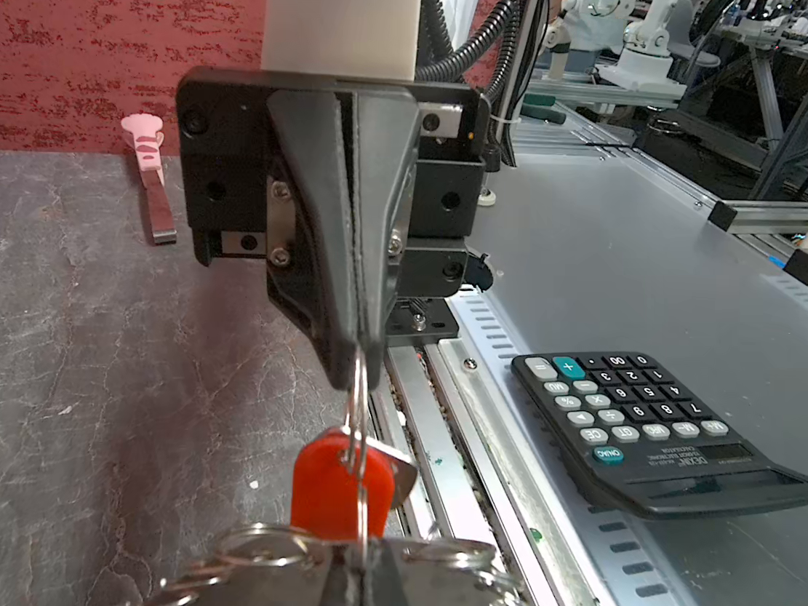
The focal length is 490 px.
Seen from the wrist camera, the calculator @ (644, 431) is offset from the fingertips by 18 centimeters to the right.
Depth-wise, along the approach, the calculator @ (644, 431) lies in front of the fingers by 17 centimeters.
